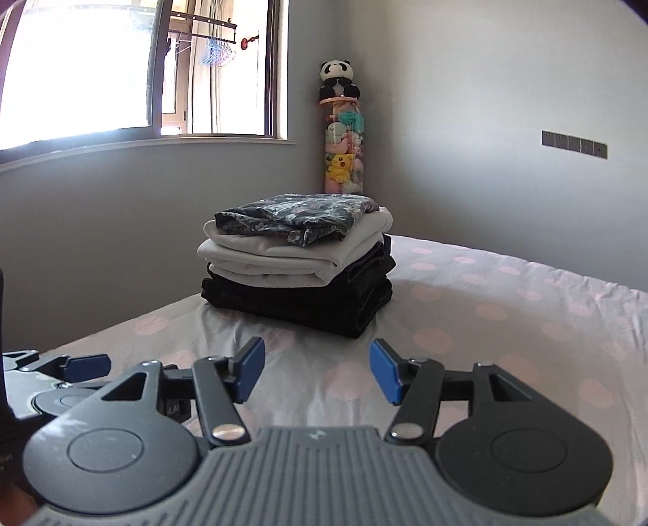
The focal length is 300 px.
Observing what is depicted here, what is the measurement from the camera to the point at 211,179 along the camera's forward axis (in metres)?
1.41

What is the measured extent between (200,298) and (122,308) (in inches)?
33.06

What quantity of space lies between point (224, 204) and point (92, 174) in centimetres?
71.8

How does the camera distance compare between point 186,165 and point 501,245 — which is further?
point 501,245

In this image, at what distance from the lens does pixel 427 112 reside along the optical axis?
64.95 inches

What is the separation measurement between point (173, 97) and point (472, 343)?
116.28 inches

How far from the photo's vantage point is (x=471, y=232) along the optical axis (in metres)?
1.68

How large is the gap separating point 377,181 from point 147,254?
1526mm

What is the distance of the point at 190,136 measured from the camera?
4.291 feet

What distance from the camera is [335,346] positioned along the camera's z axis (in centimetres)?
46.7

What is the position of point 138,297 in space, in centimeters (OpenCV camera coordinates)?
(-84.6, 12.0, 122.5)

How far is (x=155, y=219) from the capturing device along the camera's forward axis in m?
1.22

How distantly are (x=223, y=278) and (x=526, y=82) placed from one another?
188.4cm

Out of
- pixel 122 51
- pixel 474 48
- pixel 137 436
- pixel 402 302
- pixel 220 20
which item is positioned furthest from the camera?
pixel 220 20

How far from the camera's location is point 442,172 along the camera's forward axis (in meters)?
1.71

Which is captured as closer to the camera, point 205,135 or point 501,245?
point 205,135

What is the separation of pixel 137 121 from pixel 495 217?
2009 millimetres

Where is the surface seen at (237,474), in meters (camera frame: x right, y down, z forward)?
(-0.015, 0.036, 0.044)

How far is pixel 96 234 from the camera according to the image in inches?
39.75

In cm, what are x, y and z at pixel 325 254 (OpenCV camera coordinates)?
(0.6, -2.3, 40.0)

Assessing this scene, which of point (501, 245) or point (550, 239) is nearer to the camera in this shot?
point (550, 239)

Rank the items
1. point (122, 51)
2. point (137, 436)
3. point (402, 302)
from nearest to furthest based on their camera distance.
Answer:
point (137, 436) < point (402, 302) < point (122, 51)

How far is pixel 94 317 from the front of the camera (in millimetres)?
1059
